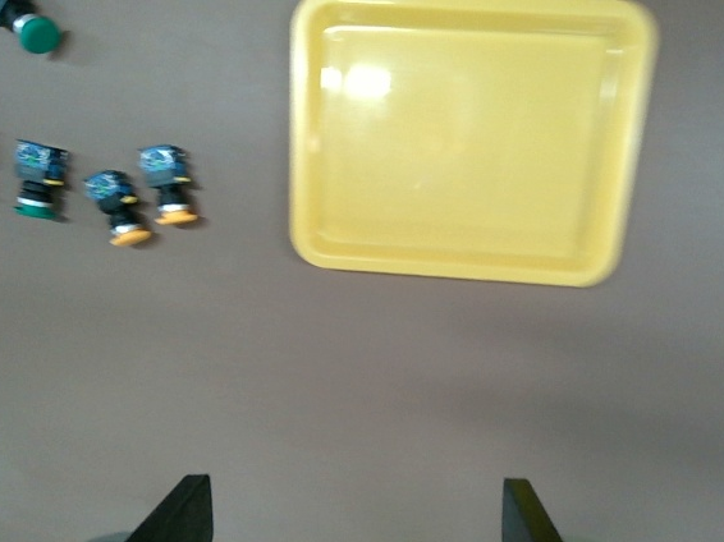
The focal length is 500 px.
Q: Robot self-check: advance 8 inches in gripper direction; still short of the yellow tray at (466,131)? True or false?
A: true
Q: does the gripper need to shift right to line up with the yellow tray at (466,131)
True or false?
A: true
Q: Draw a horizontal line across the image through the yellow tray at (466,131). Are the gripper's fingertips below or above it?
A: below
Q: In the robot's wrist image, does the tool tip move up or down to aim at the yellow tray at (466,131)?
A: up
